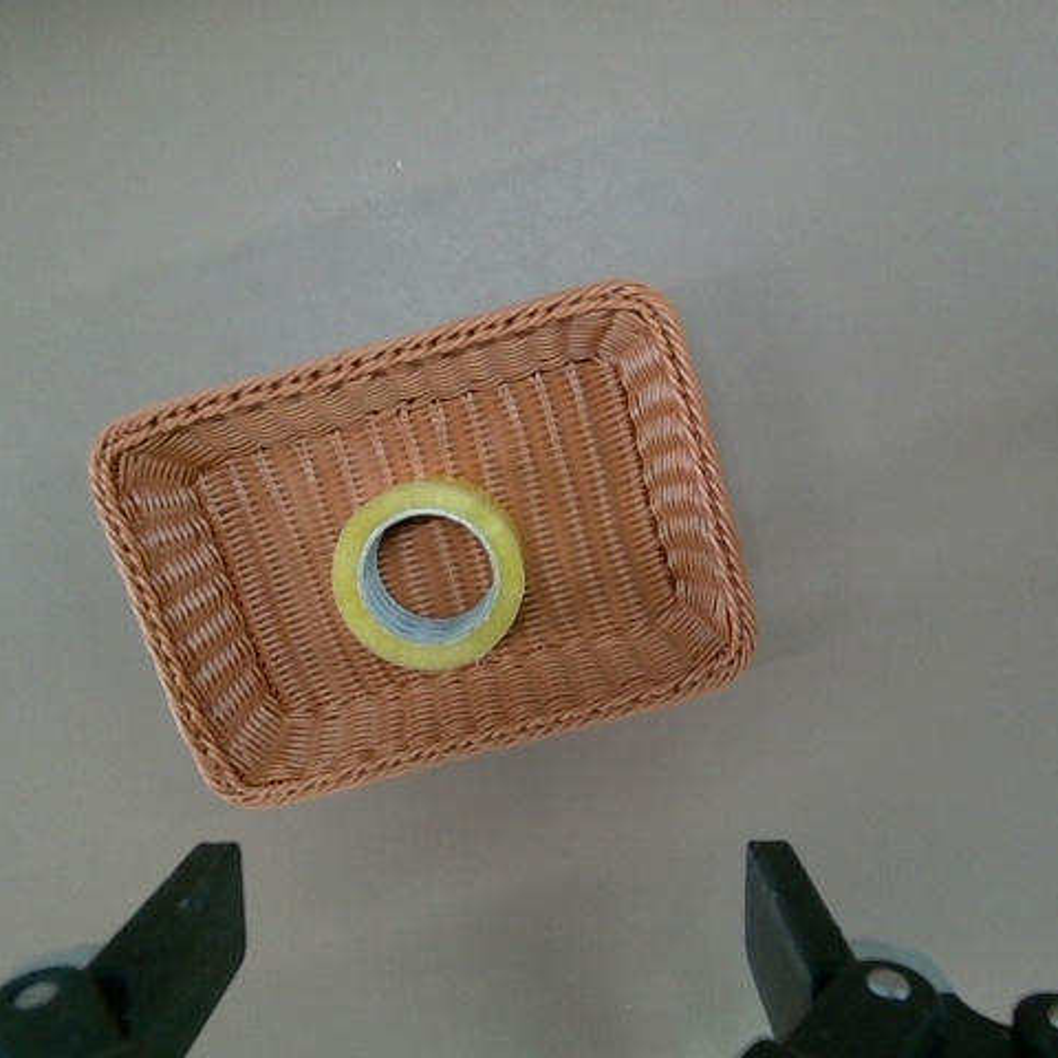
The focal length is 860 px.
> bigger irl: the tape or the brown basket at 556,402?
the brown basket
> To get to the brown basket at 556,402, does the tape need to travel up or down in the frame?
up
